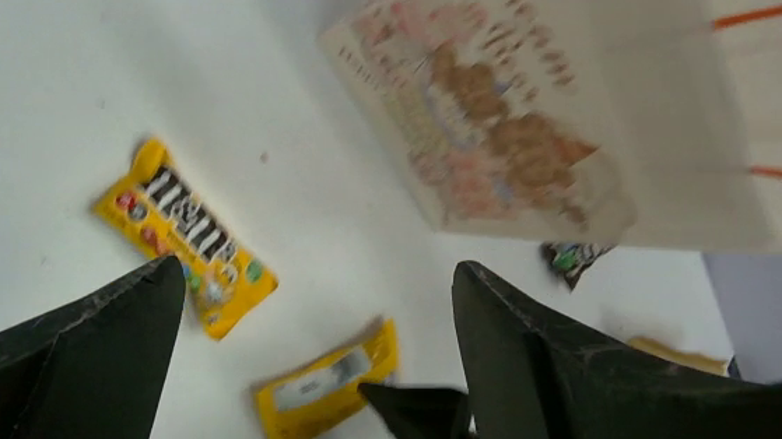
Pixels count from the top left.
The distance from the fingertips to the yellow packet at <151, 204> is 23.2 cm.
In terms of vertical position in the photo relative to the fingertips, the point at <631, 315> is further down.
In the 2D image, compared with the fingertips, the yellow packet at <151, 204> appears higher.
